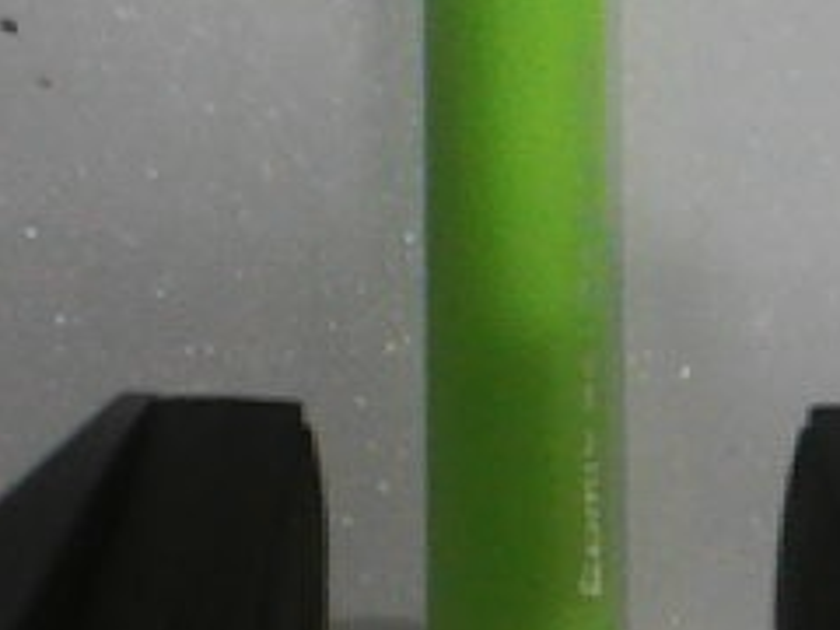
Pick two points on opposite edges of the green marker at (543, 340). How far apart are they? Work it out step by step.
True size ≈ 1.5 cm
Edge pixels: (430, 341), (619, 340)
Apparent size = √((619 - 430)² + (341 - 340)²) = 189 px
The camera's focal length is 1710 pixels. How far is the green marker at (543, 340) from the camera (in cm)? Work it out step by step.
Depth = focal length × true size / apparent size = 1710 × 1.5 / 189 = 13.6 cm
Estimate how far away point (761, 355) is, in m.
0.149
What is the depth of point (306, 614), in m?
0.109
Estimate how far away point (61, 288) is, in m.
0.152
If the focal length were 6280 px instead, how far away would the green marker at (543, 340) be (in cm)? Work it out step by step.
Depth = focal length × true size / apparent size = 6280 × 1.5 / 189 = 49.8 cm
